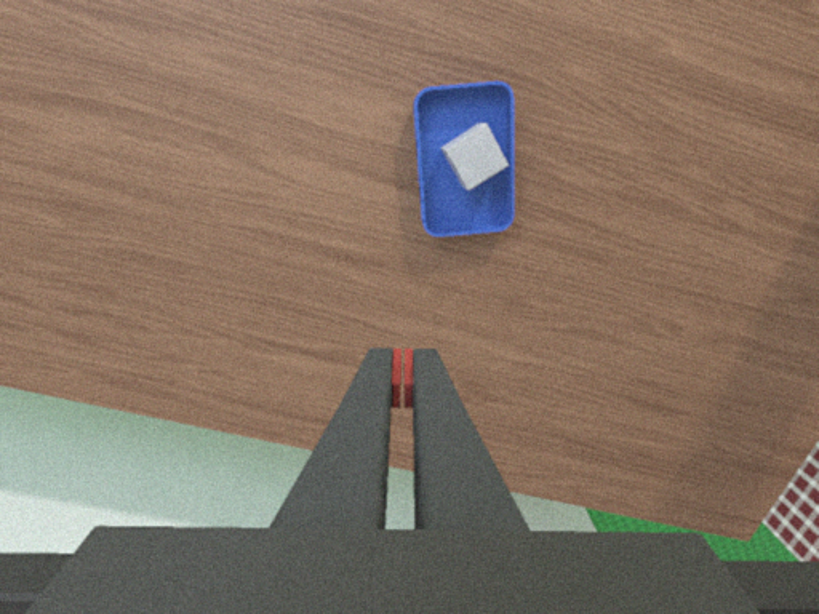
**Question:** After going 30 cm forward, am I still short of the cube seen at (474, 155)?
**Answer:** no

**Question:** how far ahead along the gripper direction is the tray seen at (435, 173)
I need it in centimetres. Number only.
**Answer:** 27

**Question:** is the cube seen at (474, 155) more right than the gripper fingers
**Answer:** yes

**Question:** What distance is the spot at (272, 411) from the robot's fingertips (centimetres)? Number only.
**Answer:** 35

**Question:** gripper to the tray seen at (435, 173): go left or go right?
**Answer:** right

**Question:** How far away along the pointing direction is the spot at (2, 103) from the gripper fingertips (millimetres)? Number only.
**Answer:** 260

